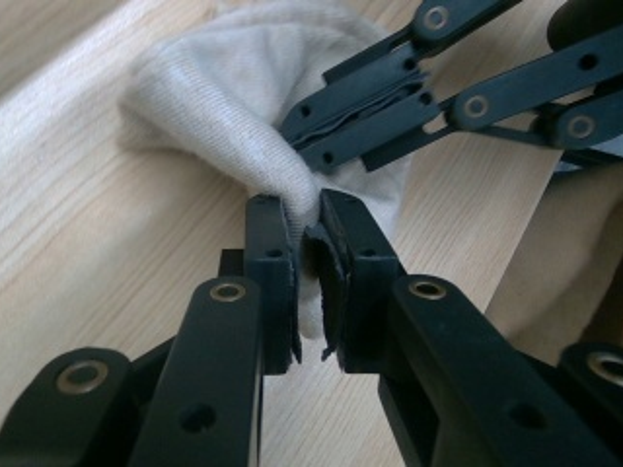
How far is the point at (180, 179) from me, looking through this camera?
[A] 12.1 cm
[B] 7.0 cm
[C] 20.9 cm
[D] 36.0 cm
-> [A] 12.1 cm
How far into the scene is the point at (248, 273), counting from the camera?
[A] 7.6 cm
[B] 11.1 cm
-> [A] 7.6 cm
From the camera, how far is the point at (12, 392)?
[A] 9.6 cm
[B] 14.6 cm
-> [A] 9.6 cm
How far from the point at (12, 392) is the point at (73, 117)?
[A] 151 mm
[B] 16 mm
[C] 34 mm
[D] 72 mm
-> [D] 72 mm
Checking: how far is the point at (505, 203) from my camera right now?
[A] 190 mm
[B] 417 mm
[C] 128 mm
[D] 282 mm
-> [A] 190 mm
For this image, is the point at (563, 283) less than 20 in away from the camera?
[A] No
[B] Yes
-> [B] Yes
